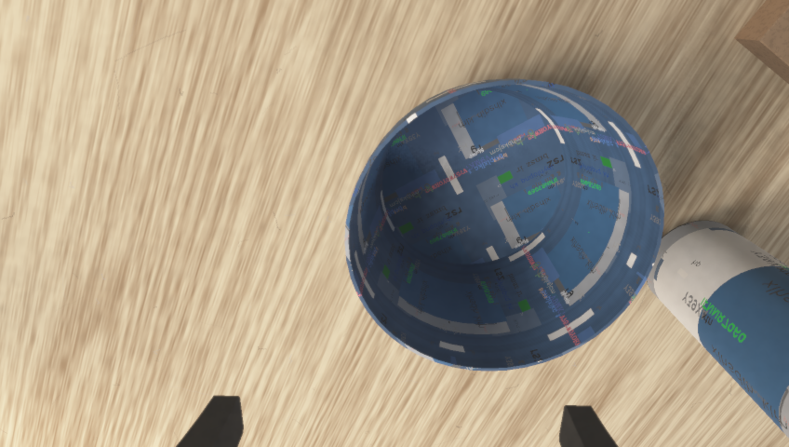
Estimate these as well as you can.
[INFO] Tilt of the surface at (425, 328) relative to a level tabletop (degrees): 82
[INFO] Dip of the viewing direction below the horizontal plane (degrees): 67
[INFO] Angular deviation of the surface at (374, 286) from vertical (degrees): 8
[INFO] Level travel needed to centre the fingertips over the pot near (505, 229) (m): 0.05
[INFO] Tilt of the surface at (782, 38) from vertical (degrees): 90
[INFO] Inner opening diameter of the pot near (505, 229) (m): 0.12
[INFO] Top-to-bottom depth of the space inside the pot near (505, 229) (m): 0.07
